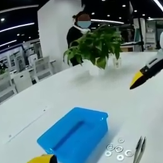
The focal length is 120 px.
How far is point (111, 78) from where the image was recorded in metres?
0.737

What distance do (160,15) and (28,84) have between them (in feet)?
18.726

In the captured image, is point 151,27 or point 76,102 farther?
point 151,27

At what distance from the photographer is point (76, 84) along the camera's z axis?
78.0 centimetres

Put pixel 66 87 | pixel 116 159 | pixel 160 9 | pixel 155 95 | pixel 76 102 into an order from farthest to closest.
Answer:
pixel 160 9
pixel 66 87
pixel 76 102
pixel 155 95
pixel 116 159

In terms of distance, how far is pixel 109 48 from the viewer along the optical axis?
721 mm

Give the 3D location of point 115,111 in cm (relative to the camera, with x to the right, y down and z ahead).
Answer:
(11.4, 9.9, 39.6)

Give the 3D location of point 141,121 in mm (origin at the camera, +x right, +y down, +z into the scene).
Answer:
(166, 112, 309)

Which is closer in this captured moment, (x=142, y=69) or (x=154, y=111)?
(x=142, y=69)

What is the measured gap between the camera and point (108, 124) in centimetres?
33.8

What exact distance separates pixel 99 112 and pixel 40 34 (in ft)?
12.655

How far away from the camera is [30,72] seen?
2808mm

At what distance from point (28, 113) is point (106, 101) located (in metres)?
0.381

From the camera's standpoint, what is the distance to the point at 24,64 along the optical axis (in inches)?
127.37

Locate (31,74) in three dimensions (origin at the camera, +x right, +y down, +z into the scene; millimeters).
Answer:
(-1206, -208, 2816)

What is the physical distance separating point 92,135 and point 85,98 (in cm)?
28.8

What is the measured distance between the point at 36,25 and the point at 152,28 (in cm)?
506.9

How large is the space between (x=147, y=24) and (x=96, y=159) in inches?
236.06

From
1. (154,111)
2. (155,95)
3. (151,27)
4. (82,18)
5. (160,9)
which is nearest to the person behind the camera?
(154,111)

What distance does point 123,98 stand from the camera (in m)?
0.464

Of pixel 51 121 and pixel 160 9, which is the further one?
pixel 160 9

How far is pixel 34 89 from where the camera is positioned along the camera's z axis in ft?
3.076

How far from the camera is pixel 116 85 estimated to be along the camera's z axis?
0.612 m
